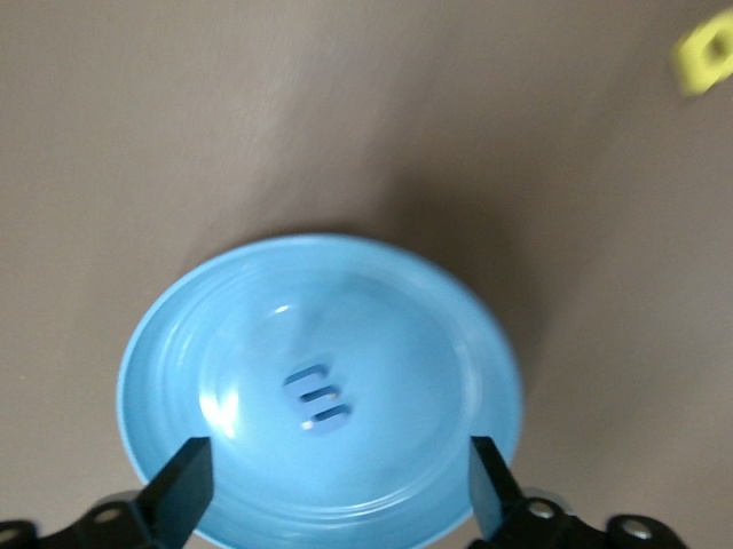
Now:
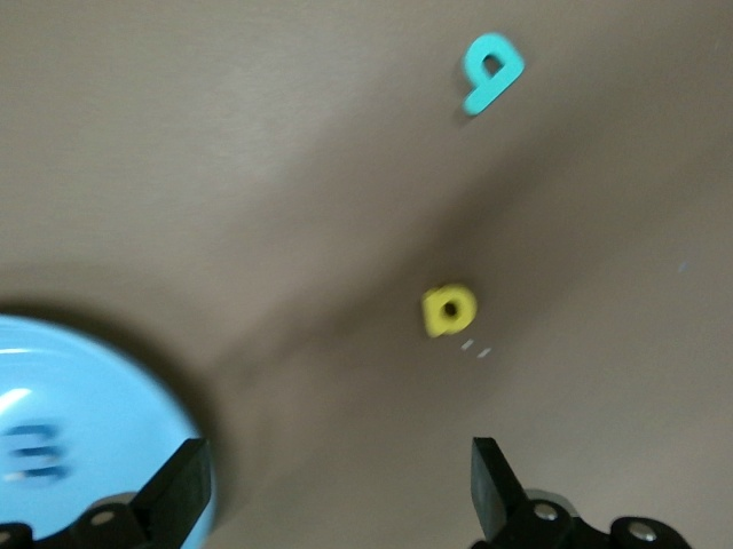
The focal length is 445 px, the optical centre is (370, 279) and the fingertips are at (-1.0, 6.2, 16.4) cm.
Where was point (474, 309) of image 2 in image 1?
out of view
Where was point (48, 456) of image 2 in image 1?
[331, 395]
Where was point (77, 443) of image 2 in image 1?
[348, 375]
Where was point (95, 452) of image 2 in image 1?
[372, 377]
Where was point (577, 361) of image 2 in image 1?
out of view
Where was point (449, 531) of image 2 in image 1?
out of view
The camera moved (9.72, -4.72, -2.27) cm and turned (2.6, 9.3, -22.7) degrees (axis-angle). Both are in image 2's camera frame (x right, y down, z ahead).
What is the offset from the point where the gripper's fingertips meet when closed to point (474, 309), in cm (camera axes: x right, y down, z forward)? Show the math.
Same point in image 1: out of view, so can't triangulate
Estimated depth ≈ 24.2 cm
Right of the camera = (x − centre x) × depth / focal length = (474 − 370) × 24.2 / 445 = 5.7 cm
Down from the camera = (y − centre y) × depth / focal length = (309 − 279) × 24.2 / 445 = 1.6 cm
Offset = (right, down, depth) − fingertips = (5.7, 1.6, 24.2) − (-1.0, 6.2, 16.4) = (6.7, -4.6, 7.8) cm
Would closing now pinch that exact spot? no
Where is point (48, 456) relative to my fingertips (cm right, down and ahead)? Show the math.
Same point in image 1: (331, 395)
Lens distortion: small
With the camera's turn undone = (331, 395) rotated by (-2.6, -9.3, 22.7) degrees = (209, 381)
Shift in x = 209 − 48 = 161 px
Pixels from centre = 209 − 370 = -161 px
Depth = (focal length × move right − pixels from centre × move ahead) / shift = (445 × 9.72 − (-161) × (-2.27)) / 161 = (4325.4 − 365.47) / 161 = 3959.93 / 161 = 24.6 cm
Right of the camera ≈ -18.0 cm
Down from the camera ≈ 9.9 cm
Offset = (right, down, depth) − fingertips = (-18.0, 9.9, 24.6) − (-1.0, 6.2, 16.4) = (-17.0, 3.7, 8.2) cm
Would closing now pinch that exact spot? no
